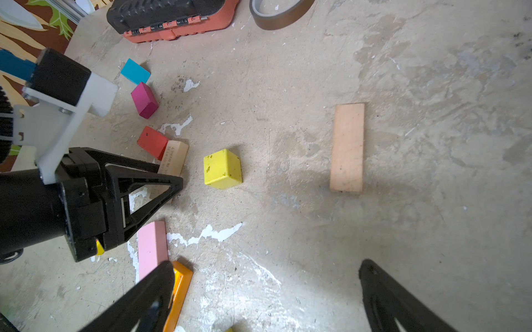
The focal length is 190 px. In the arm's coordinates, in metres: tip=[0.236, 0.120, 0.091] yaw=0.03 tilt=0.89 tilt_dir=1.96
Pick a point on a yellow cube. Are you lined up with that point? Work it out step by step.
Yellow cube: pixel (222, 171)
Spot straight below the gripper: (300, 256)
Gap right in the image ≈ -0.064 m
Gap up in the image ≈ 0.074 m
Image right, in the arm's axes = (cos(yaw), sin(yaw)) = (cos(0.03), sin(0.03)) = (1.000, 0.030)
Image up, in the arm's axes = (-sin(yaw), cos(yaw)) = (-0.030, 1.000)
Move = gap right × image right + gap up × image up = -0.064 × (1.000, 0.030) + 0.074 × (-0.030, 1.000) = (-0.066, 0.072) m
Target = tip + move = (0.236, 0.120) + (-0.066, 0.072) = (0.170, 0.192) m
Length of the move = √((-0.066)² + 0.072²) = 0.098 m
Lined up (within 0.02 m)? 0.098 ≥ 0.02, so no
